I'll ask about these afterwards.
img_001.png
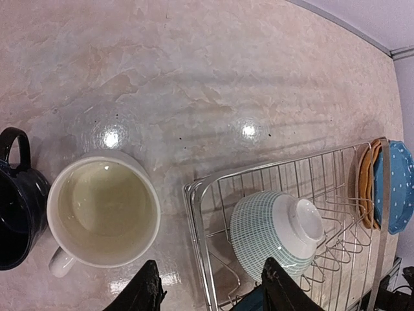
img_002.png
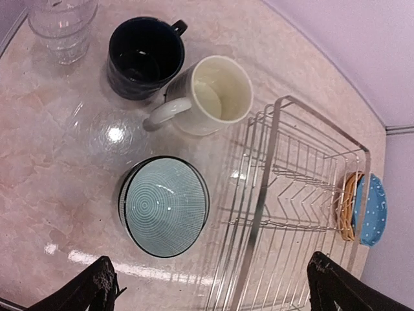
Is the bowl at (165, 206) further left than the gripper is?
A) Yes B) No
A

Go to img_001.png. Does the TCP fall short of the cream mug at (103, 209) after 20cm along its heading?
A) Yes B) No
B

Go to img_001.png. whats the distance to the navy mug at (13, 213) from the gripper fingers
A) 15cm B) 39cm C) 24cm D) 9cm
C

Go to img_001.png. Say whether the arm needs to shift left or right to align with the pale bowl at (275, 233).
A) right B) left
A

